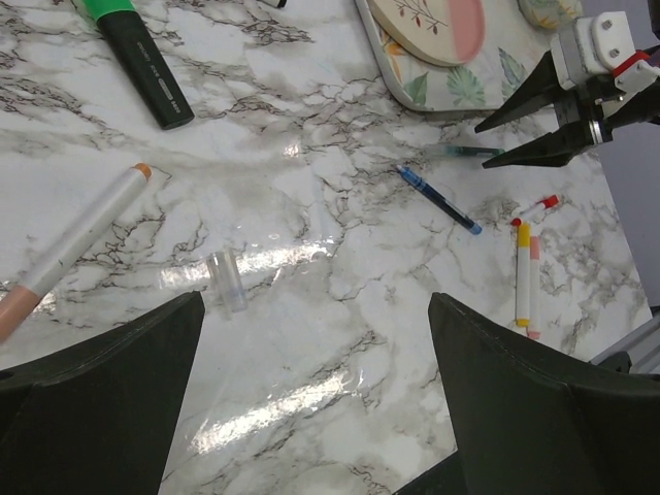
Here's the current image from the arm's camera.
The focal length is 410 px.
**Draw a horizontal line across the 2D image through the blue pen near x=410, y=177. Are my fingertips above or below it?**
Below.

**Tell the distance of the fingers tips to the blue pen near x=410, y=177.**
Approx. 259 millimeters.

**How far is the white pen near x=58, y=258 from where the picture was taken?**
Approx. 205 millimeters.

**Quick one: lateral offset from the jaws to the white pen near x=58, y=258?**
Left: 135 millimeters.

